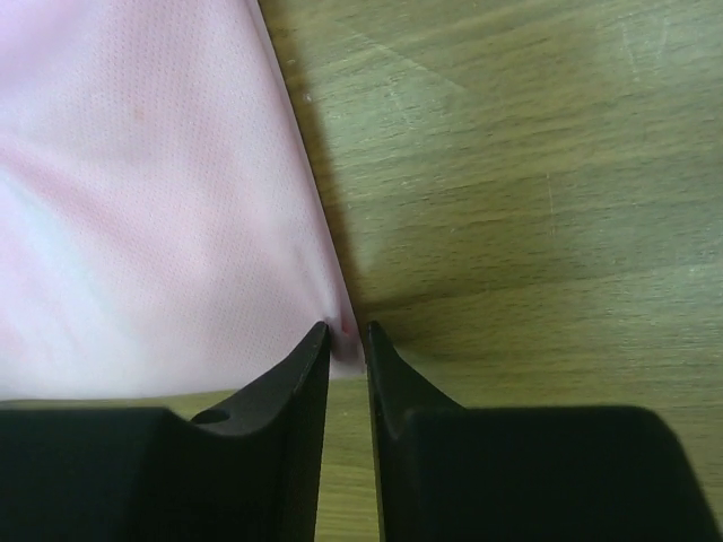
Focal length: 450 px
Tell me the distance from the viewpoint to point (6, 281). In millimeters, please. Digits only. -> 200
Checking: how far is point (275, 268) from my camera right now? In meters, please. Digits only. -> 0.147
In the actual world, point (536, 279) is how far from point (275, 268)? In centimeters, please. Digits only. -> 8.2
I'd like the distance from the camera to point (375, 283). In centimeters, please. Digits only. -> 14.4
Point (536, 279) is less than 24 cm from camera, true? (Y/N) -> Y
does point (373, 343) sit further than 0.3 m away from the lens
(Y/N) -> N
